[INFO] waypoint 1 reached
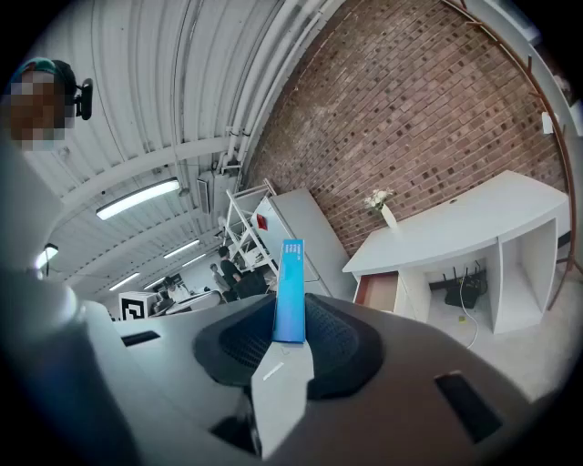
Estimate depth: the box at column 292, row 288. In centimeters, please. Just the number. 11
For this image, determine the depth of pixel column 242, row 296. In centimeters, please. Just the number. 168
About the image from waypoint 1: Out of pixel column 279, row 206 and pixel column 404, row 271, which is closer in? pixel column 404, row 271
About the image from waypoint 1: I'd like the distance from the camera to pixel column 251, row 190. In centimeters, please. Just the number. 188
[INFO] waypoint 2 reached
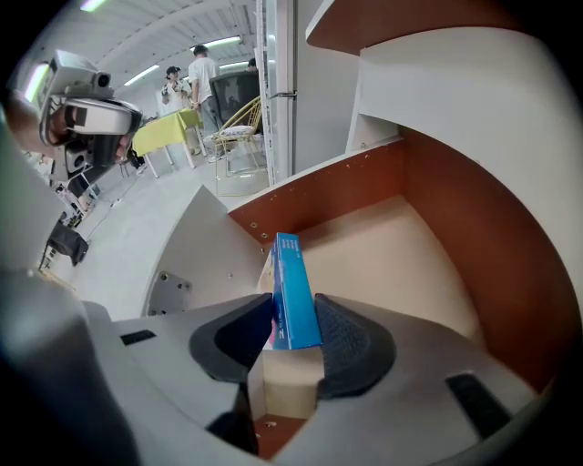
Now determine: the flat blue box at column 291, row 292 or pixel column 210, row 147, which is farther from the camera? pixel column 210, row 147
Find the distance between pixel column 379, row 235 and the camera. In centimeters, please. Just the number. 18
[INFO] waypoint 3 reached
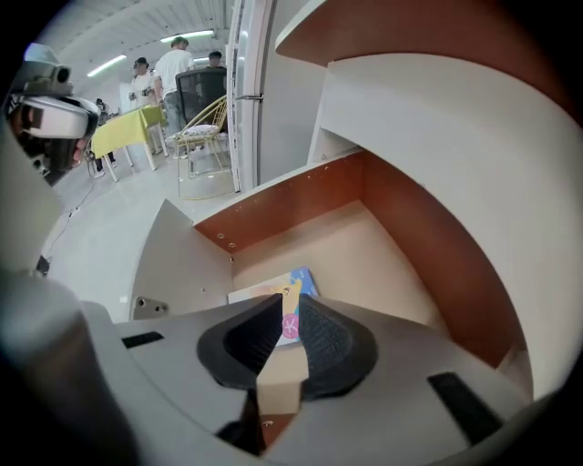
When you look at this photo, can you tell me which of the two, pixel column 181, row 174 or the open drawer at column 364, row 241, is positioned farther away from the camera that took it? pixel column 181, row 174
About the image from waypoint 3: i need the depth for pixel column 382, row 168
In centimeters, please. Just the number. 15
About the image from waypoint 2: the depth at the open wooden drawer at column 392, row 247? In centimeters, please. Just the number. 16
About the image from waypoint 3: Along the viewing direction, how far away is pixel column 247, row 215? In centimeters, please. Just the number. 20
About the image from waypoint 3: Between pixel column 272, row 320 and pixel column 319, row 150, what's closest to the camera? pixel column 272, row 320
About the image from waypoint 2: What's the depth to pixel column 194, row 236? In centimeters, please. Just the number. 14
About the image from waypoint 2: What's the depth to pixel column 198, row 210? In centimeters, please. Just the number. 16
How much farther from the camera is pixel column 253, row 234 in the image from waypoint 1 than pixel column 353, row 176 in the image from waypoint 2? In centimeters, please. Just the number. 142
